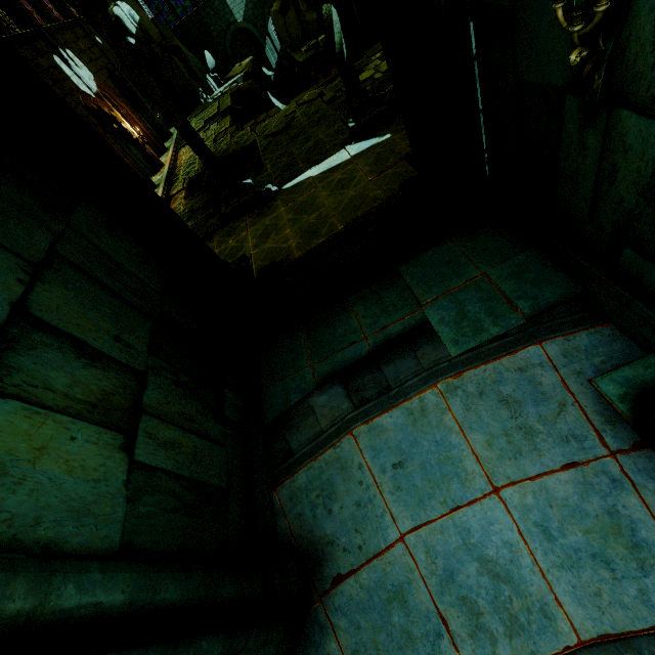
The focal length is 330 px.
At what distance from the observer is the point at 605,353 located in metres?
2.86

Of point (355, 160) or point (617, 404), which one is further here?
point (355, 160)

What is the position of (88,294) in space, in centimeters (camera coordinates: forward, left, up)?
(285, 208, 29)

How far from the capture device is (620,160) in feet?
7.76

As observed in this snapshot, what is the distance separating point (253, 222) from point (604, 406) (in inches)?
335

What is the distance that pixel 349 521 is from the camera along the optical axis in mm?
3057

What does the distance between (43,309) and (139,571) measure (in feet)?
6.28

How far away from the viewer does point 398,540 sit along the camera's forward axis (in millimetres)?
2797

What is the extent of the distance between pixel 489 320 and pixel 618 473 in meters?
1.63

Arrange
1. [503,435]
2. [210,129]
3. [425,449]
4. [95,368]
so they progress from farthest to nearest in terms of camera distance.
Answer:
1. [210,129]
2. [425,449]
3. [503,435]
4. [95,368]

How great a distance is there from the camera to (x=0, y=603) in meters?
1.31

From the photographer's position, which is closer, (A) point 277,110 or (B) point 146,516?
(B) point 146,516

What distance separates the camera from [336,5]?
2189 centimetres

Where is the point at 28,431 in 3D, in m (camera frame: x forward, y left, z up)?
(1.96, 1.79, -0.62)

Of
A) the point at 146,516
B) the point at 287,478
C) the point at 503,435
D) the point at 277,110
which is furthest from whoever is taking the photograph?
the point at 277,110

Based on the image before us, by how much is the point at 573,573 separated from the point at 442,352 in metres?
1.98

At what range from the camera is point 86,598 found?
61.8 inches

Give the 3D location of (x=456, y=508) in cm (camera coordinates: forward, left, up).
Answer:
(274, -108, -151)

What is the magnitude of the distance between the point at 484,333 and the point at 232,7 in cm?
4429

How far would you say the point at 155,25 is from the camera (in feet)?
86.6

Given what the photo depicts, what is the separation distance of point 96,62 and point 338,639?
1072 inches

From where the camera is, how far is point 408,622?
2.48 meters

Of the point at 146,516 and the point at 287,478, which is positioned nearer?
the point at 146,516
